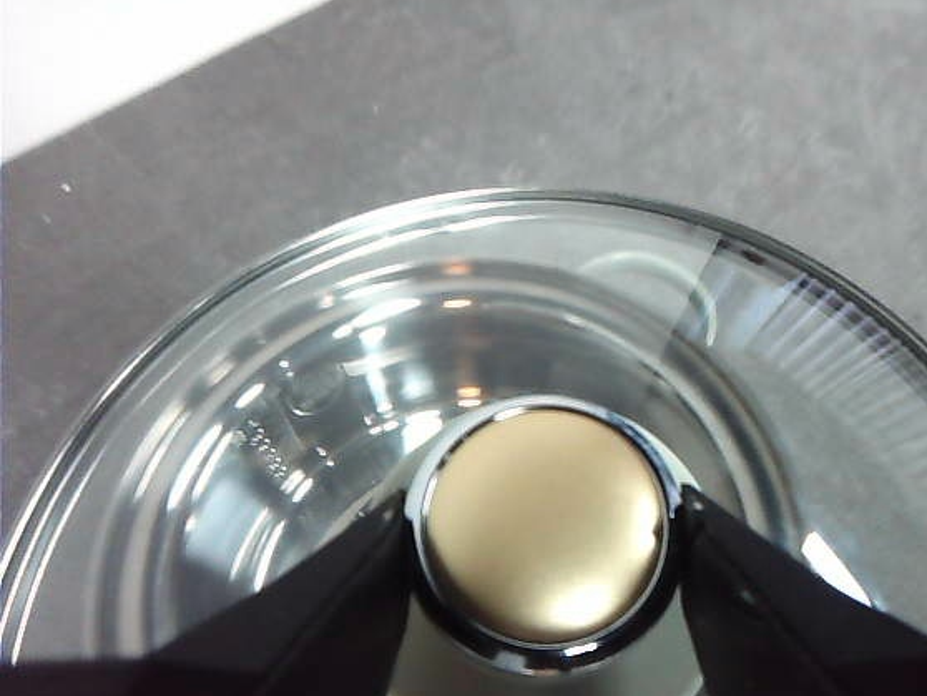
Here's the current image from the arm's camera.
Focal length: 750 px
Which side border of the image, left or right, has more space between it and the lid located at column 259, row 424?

Right

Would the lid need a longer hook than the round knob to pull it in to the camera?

Yes

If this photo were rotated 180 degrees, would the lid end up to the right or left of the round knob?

Right

